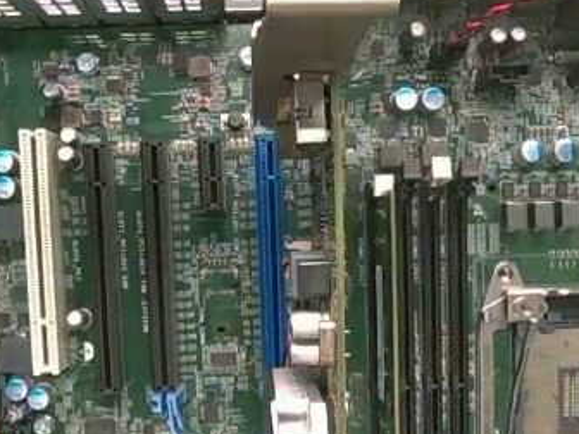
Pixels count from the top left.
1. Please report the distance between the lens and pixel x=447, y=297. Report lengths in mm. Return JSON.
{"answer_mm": 253}
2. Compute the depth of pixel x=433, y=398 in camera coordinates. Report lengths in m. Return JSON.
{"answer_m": 0.251}
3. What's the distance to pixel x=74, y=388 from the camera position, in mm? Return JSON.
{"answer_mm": 244}
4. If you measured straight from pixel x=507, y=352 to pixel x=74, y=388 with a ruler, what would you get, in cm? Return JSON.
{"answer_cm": 16.2}
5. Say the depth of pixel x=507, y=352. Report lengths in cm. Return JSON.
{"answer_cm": 25.5}
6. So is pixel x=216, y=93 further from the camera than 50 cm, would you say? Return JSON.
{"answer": false}
